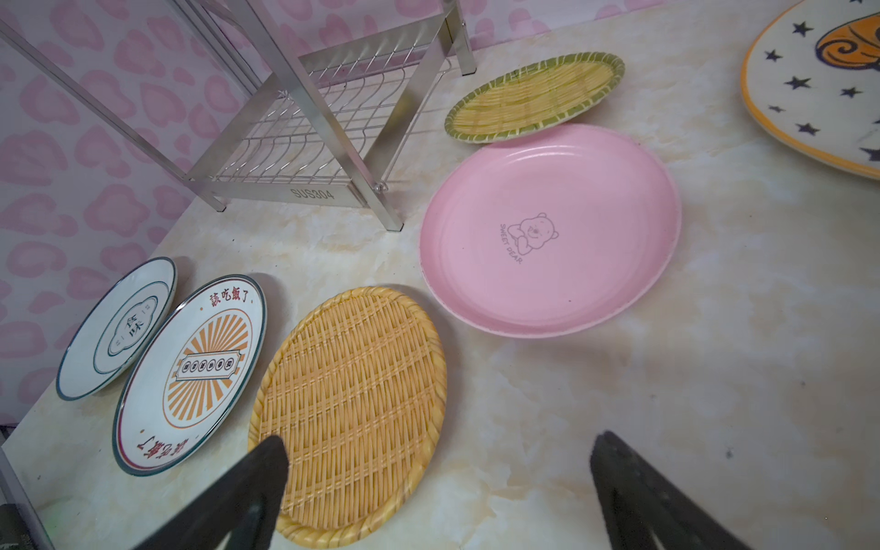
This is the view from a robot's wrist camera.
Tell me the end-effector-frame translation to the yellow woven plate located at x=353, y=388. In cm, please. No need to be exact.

left 7 centimetres; down 11 centimetres; forward 13 centimetres

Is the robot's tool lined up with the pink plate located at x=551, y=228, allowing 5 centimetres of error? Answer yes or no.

no

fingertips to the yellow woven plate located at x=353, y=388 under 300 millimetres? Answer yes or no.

yes

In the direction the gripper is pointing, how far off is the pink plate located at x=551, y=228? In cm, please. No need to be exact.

19 centimetres

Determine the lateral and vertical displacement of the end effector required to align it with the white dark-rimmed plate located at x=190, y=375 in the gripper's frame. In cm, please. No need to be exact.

left 28 centimetres; down 16 centimetres

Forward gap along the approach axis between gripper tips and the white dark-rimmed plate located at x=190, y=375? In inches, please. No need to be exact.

8 inches

